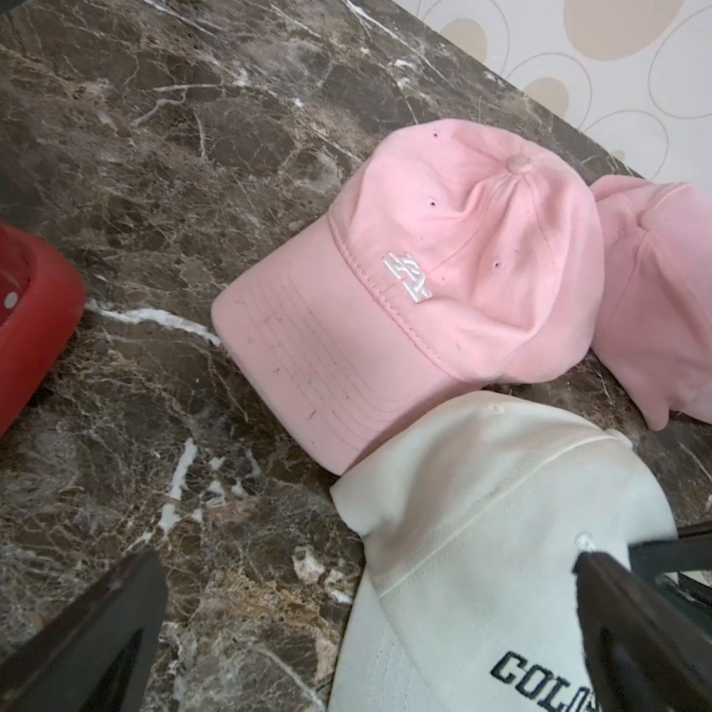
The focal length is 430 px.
| the tagged cap at (x=432, y=294) width, estimated | 13.0 cm |
| direct distance the cream-white cap lettered COLORADO at (x=504, y=486)–the tagged cap at (x=432, y=294) | 9.7 cm |
